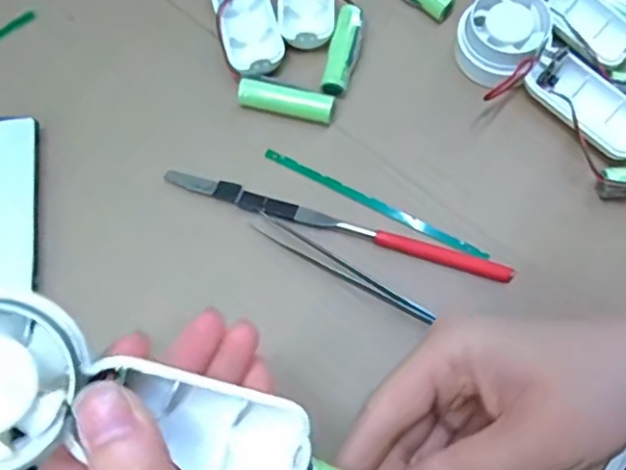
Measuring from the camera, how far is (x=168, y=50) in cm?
34.4

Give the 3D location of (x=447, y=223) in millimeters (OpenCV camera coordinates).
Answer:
(68, -6, 314)

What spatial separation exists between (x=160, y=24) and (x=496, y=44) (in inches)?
7.21

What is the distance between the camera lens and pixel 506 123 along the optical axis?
0.333 meters

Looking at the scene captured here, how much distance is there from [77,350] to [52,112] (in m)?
0.200

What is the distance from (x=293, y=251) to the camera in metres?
0.308

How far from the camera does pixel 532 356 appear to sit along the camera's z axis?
0.696ft

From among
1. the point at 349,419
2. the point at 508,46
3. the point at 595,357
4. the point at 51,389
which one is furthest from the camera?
the point at 508,46

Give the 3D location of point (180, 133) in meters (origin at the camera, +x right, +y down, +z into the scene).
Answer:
(-0.070, -0.054, 0.329)

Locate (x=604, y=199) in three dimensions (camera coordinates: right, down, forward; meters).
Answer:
(0.147, -0.018, 0.315)

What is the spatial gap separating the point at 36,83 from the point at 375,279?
0.210 metres

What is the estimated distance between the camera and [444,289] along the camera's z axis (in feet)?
0.981

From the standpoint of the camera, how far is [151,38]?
346 millimetres

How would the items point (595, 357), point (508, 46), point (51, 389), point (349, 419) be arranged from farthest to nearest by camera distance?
1. point (508, 46)
2. point (349, 419)
3. point (595, 357)
4. point (51, 389)

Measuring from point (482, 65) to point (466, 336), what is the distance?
165mm

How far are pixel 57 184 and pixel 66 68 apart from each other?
6.8 centimetres

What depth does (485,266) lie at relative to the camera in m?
0.301

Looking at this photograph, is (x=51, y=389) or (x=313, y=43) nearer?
(x=51, y=389)

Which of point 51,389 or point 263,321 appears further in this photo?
point 263,321

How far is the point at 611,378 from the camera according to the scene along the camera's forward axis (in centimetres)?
21.0

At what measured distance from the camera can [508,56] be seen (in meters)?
0.315

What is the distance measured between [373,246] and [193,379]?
146 mm

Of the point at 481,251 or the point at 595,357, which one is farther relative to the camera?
the point at 481,251
